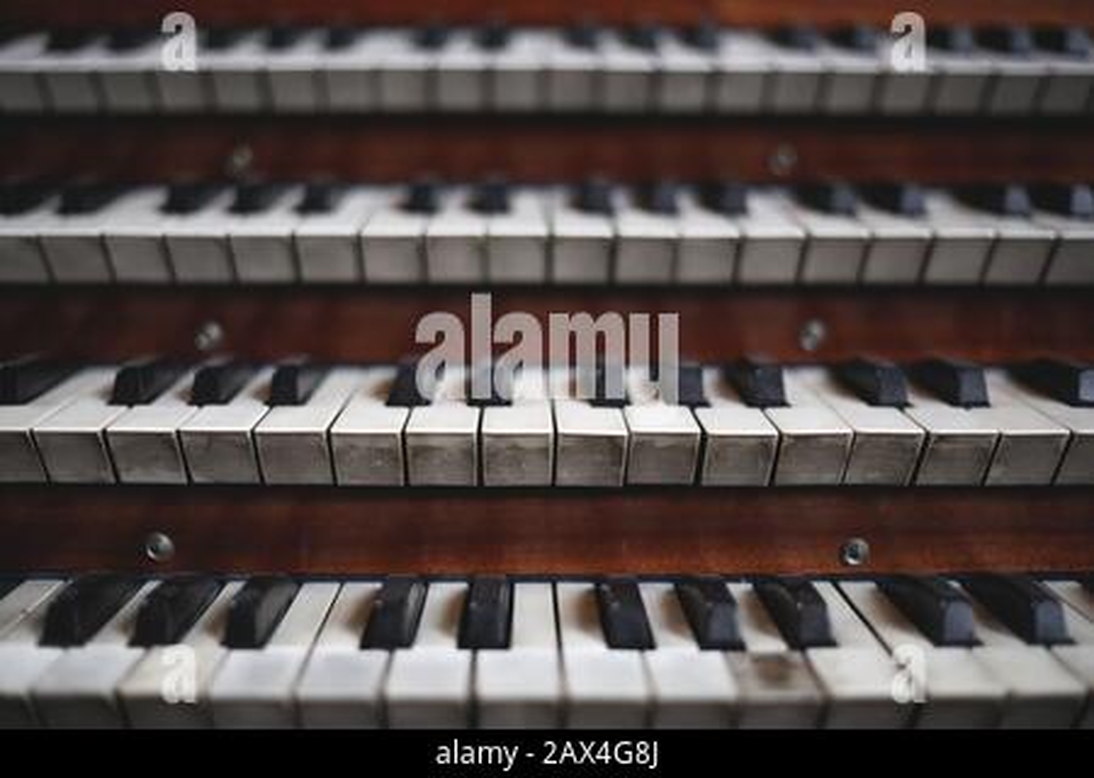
- How far away from the viewer does the black key seen at [86, 609] sit? No need to be exact.
- 29 centimeters
- Given 40 centimeters, is the white key seen at [932, 667] nearer the camera than that? (yes/no)
- Yes
- depth of the point at [1053, 497]
No need to be exact.
- 32 centimeters
- Guess how far the point at [1070, 640] is from the lens. No need to be exact.
- 28 centimeters
- Please verify whether the lens is less than 10 centimeters from the point at [752, 426]. (yes/no)
- No
